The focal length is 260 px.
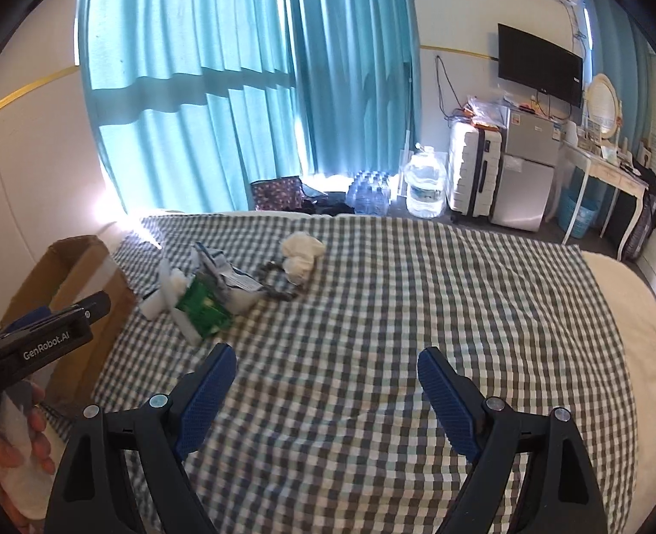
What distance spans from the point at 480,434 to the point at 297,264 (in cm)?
32.0

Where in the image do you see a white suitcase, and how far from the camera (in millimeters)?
(474, 172), 1310 millimeters

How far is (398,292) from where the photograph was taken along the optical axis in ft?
1.126

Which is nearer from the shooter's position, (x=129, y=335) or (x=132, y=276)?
(x=129, y=335)

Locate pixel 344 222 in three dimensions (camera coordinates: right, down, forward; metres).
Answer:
(0.029, -0.077, 0.457)

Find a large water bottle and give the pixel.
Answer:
(425, 185)

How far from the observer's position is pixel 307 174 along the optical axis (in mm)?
2075

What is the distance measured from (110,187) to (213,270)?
0.631 meters

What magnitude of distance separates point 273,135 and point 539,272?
5.608ft

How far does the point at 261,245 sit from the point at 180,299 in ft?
0.574

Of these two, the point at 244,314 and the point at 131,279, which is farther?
the point at 131,279

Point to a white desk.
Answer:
(603, 176)

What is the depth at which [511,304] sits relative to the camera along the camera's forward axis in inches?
11.69

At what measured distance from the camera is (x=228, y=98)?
1074mm

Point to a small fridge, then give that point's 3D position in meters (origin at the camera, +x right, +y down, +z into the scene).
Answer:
(526, 168), at (1.176, -0.598, 1.163)

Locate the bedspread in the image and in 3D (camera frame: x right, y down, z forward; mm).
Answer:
[414,309], at (109, 54, 318)

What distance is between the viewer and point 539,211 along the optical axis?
1.299 m

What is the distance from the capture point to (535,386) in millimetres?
210

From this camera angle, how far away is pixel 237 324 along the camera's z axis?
0.335m

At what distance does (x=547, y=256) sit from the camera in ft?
1.151

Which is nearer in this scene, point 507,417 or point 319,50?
point 507,417

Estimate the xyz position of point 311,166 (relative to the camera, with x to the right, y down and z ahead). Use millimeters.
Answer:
(-133, -817, 2050)
